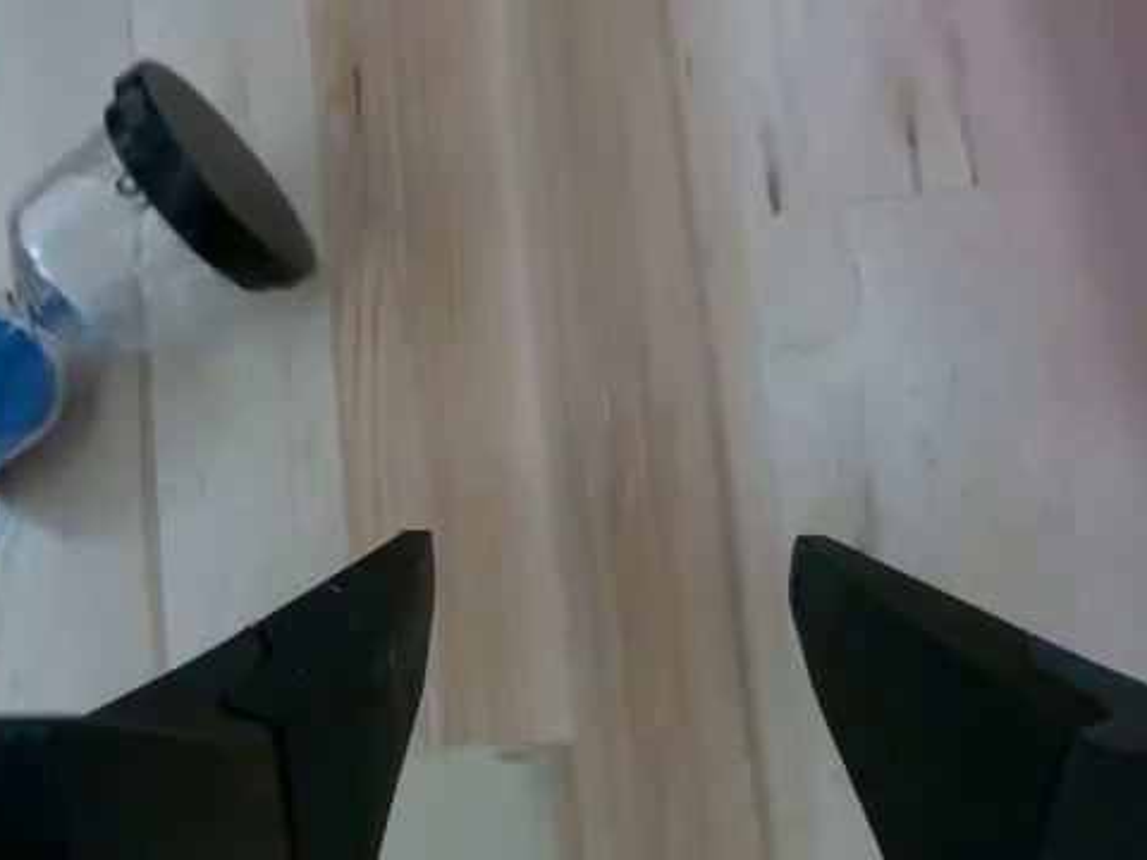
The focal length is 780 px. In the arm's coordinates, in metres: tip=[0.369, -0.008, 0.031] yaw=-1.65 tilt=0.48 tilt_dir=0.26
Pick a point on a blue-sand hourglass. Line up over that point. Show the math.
Blue-sand hourglass: at (27, 323)
Where the gripper would land: (632, 546)
Offset right in the image ≈ -0.119 m
Offset up in the image ≈ 0.044 m
Image right, in the arm's axes = (cos(yaw), sin(yaw)) = (cos(-1.65), sin(-1.65)) = (-0.079, -0.997)
Image up, in the arm's axes = (-sin(yaw), cos(yaw)) = (0.997, -0.079)
Move = offset right · image right + offset up · image up = -0.119 · (-0.079, -0.997) + 0.044 · (0.997, -0.079) = (0.053, 0.115) m
Goal = tip + move = (0.369, -0.008) + (0.053, 0.115) = (0.422, 0.107) m
Length of the move = √(0.053² + 0.115²) = 0.127 m
Already lined up (within 0.02 m)? 0.127 ≥ 0.02, so no
